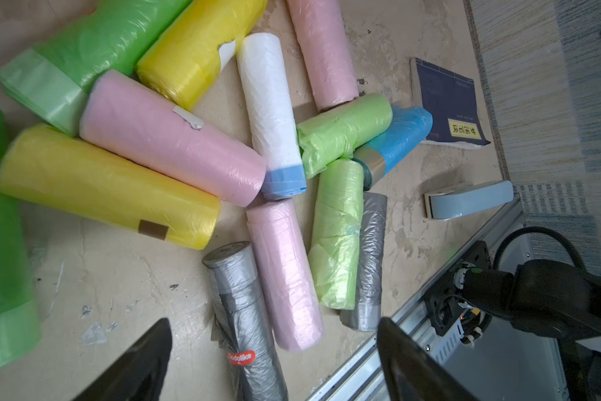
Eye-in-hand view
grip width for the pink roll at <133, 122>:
0.05 m
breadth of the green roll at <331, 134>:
0.05 m
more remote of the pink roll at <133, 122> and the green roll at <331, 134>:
The green roll
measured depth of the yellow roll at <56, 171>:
0.14 m
